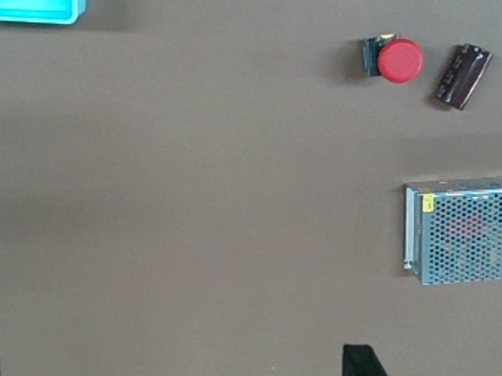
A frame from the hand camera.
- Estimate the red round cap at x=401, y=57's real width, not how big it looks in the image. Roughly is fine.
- That'd be about 38 mm.
